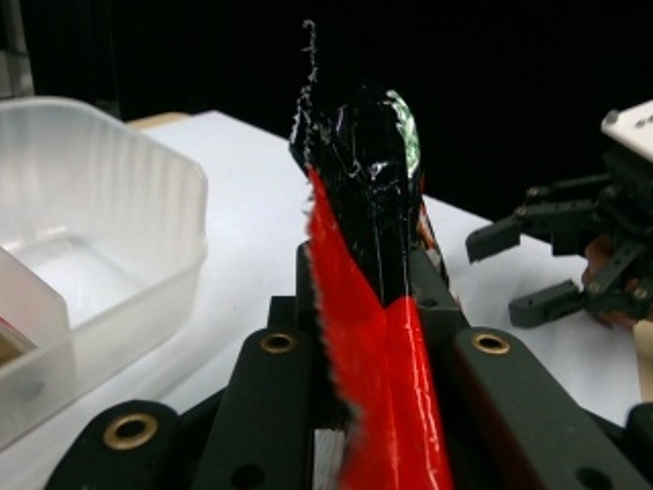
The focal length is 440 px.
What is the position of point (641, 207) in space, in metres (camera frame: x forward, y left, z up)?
(0.271, -0.192, 0.023)

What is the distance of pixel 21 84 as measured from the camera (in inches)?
58.40

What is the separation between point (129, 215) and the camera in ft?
0.891

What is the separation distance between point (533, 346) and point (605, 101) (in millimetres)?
975

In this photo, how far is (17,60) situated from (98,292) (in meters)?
1.622

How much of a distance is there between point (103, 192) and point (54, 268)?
57 mm

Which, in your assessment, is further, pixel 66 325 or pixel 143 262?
pixel 143 262

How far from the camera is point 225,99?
1.602 meters

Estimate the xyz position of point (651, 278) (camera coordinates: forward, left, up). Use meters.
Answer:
(0.253, -0.185, -0.019)

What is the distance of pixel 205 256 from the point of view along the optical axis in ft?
0.780

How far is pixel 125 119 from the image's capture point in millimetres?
1464

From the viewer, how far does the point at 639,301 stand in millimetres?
249

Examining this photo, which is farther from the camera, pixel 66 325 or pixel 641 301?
pixel 641 301

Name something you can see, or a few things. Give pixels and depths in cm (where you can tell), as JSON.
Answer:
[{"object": "packet", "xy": [366, 268]}, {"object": "tub", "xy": [119, 205], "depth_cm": 27.4}]

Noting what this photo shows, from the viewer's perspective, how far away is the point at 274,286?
0.307m

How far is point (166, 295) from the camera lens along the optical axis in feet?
0.722

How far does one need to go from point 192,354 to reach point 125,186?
110mm

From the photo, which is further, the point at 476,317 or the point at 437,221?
the point at 437,221
